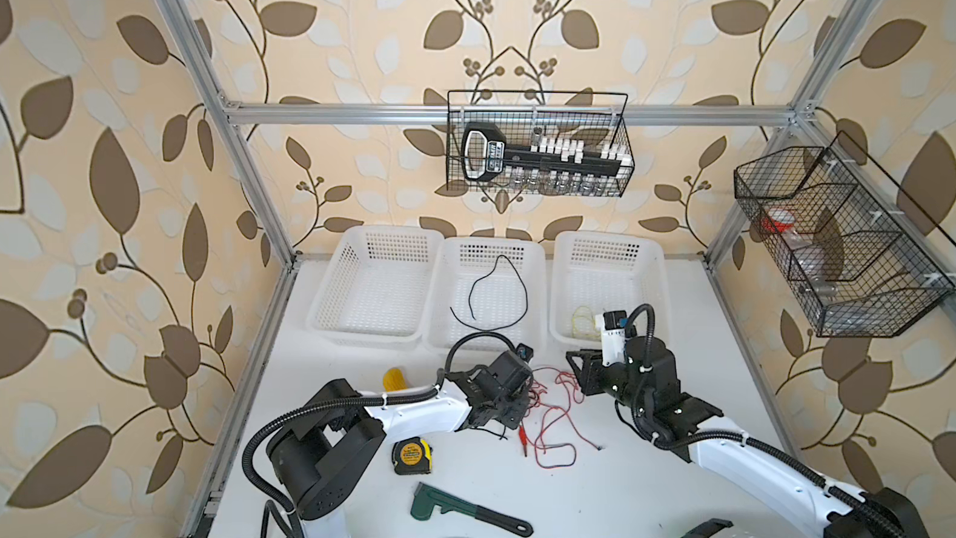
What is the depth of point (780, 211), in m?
0.886
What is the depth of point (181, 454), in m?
0.834
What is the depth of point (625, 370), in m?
0.658
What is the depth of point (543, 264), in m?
1.080
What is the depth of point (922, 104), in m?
0.678
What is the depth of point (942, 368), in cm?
65.4
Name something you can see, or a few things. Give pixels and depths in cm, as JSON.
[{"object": "yellow cable", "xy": [572, 315], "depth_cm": 108.0}, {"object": "red cable", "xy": [566, 410], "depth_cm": 93.8}, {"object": "red item in wire basket", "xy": [776, 220], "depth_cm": 82.0}, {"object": "yellow corn cob toy", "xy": [393, 378], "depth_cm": 94.7}, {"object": "green black pipe wrench", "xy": [425, 498], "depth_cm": 81.9}, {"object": "yellow black tape measure", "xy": [411, 455], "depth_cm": 85.4}]
